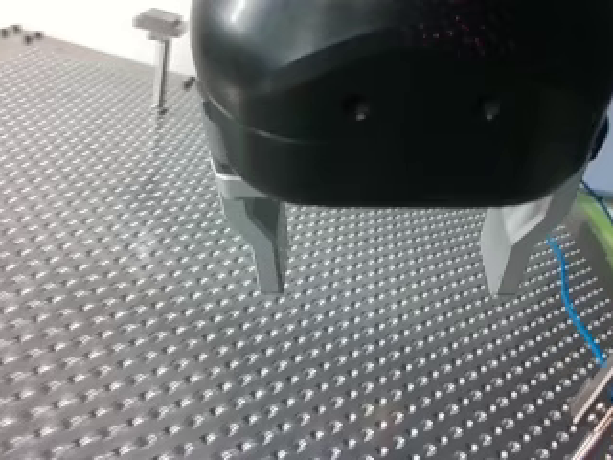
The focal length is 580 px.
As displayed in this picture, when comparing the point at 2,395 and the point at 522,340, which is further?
the point at 522,340

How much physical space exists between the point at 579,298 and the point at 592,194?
337 millimetres

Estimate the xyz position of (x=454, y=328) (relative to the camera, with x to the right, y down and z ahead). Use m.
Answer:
(0.121, 0.080, 0.466)

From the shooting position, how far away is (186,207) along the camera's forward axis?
0.528m

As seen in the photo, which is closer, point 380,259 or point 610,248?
point 380,259

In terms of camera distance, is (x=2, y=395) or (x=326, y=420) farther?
(x=326, y=420)

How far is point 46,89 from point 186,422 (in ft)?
1.614

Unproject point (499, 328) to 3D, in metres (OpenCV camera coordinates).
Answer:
(0.163, 0.083, 0.481)

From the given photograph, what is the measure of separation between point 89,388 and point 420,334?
0.785 ft

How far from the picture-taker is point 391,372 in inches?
15.95

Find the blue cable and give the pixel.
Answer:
[571,307]

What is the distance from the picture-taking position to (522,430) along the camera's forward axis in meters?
0.382

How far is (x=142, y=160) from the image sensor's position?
1.925 ft

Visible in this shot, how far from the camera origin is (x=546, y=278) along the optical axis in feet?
1.904

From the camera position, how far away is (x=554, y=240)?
660 millimetres

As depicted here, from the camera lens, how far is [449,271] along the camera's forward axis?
54.6 centimetres

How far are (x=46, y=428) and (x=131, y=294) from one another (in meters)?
0.120

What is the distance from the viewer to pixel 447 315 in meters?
0.483
